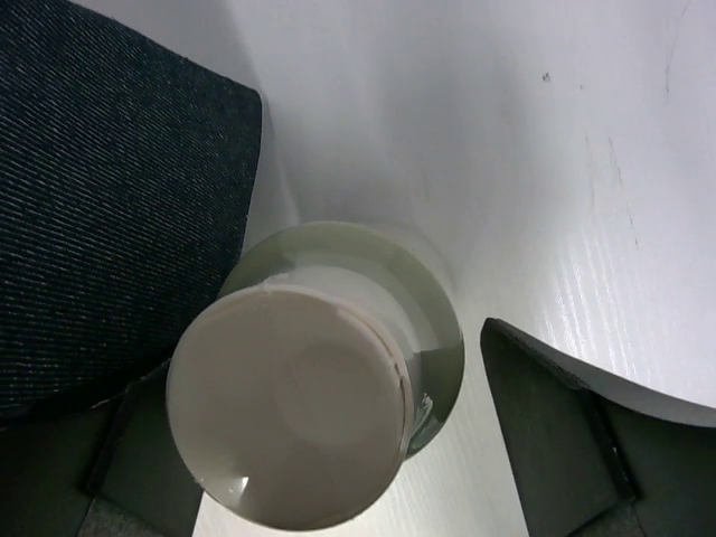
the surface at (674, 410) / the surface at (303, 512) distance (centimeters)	7
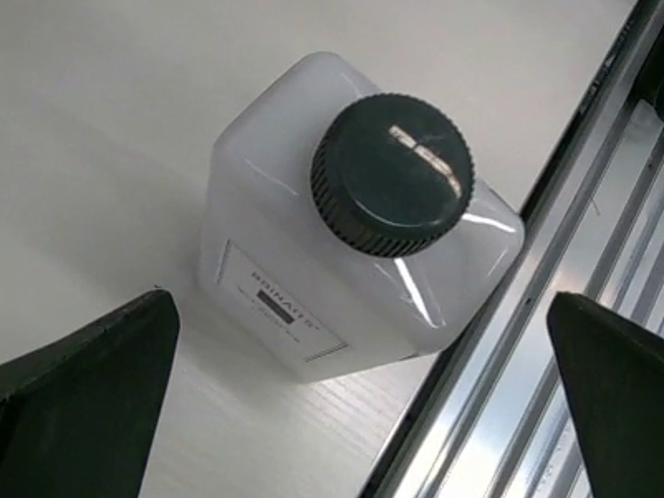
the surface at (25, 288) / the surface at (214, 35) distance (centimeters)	15
